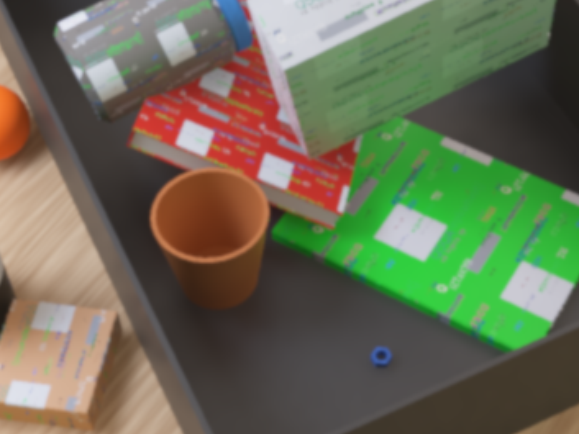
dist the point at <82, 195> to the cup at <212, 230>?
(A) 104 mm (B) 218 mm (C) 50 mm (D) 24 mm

(A) 104 mm

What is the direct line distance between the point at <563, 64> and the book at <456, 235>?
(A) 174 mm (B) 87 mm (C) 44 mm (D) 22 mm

(A) 174 mm

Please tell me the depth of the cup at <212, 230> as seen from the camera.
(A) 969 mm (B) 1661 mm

(A) 969 mm

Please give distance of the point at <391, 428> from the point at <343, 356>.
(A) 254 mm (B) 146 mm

(B) 146 mm

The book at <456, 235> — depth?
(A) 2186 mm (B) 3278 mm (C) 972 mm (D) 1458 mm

(C) 972 mm

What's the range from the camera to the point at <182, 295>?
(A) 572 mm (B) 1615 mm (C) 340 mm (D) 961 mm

(D) 961 mm

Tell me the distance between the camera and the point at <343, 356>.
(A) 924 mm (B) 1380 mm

(A) 924 mm

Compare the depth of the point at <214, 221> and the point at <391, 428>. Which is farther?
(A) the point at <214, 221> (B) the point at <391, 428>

(A) the point at <214, 221>

